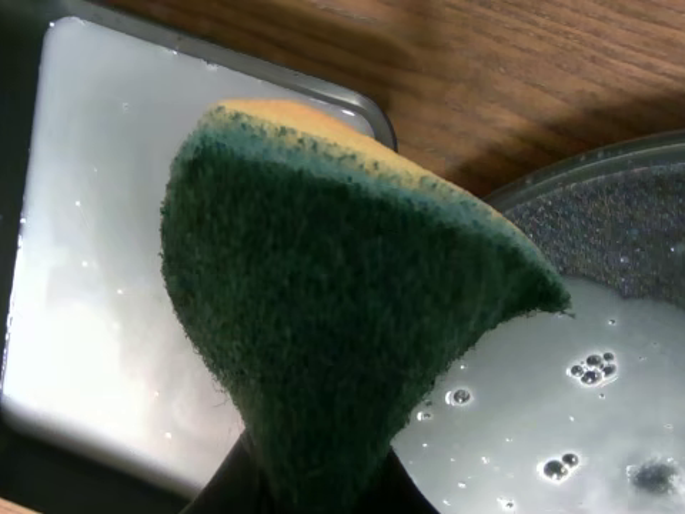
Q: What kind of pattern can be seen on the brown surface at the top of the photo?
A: It has a wood grain pattern of streaky lines.
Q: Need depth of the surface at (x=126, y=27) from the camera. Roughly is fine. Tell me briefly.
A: About 21 cm.
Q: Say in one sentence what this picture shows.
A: A gripper holds a bent green and yellow sponge above a rectangular container and a round one, both holding cloudy liquid, on a wooden surface.
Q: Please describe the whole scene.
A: A sponge with a dark green scrubbing side and a yellow side is pinched in a dark gripper in the middle of the view. Behind it are a rectangular container on the left and a round, speckled dark one on the right, both with cloudy whitish liquid in them. They sit on a brown wooden surface, and a few bubbles float in the round one.
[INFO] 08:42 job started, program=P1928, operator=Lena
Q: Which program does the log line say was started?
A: P1928
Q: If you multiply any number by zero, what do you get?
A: Any number multiplied by zero gives zero.
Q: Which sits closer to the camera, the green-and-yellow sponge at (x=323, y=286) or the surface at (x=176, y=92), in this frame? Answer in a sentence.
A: The green-and-yellow sponge at (x=323, y=286) is closer.
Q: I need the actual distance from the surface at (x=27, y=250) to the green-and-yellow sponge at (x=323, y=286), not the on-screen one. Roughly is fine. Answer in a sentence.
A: They're about 25 cm apart.
